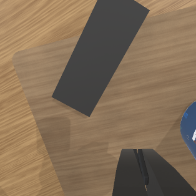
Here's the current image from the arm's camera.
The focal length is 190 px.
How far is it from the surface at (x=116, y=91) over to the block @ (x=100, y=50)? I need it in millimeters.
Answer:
about 53 mm
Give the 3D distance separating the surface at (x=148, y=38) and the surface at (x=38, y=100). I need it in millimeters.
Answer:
about 138 mm
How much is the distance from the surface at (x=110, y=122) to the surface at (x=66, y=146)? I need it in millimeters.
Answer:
about 64 mm
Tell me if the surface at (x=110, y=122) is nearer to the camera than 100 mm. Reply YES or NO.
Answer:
NO
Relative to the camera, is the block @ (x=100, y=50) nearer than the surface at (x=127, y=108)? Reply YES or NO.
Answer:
YES
